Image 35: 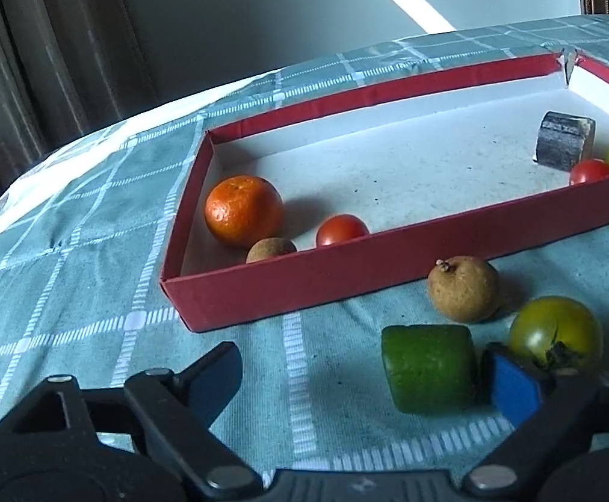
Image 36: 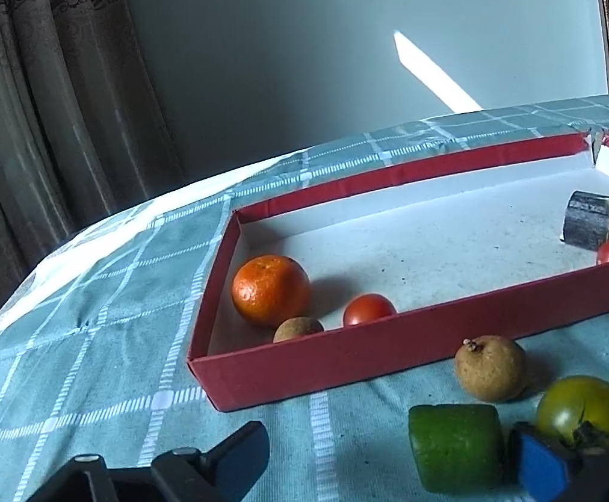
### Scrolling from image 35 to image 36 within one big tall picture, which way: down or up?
up

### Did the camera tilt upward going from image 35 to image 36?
yes

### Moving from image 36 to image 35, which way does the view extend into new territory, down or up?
down

